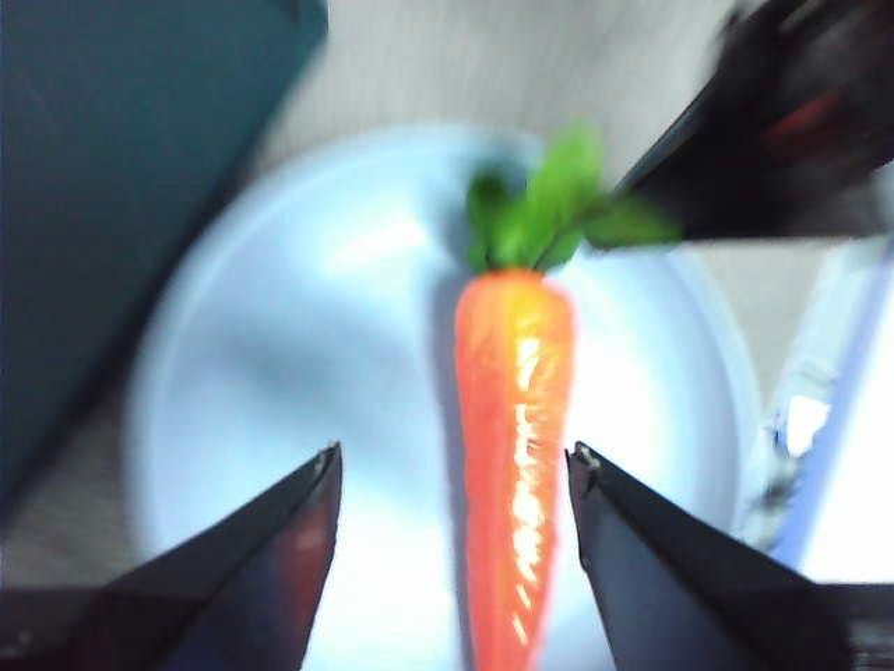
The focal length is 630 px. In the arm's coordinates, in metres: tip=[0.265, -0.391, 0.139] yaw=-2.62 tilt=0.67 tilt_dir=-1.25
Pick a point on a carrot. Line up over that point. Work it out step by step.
Carrot: at (514, 420)
Going straight down, the gripper lands at: (410, 496)
Gap right in the image: about 0.031 m
Gap up in the image: about 0.022 m
Image right, in the arm's axes = (cos(yaw), sin(yaw)) = (cos(-2.62), sin(-2.62)) = (-0.867, -0.498)
Image up, in the arm's axes = (-sin(yaw), cos(yaw)) = (0.498, -0.867)
Move = gap right * image right + gap up * image up = 0.031 * (-0.867, -0.498) + 0.022 * (0.498, -0.867) = (-0.016, -0.035) m
New position = tip + move = (0.265, -0.391) + (-0.016, -0.035) = (0.249, -0.426) m
Length of the move = sqrt((-0.016)^2 + (-0.035)^2) = 0.038 m
Lined up before the move (within 0.02 m)? 0.038 >= 0.02, so no
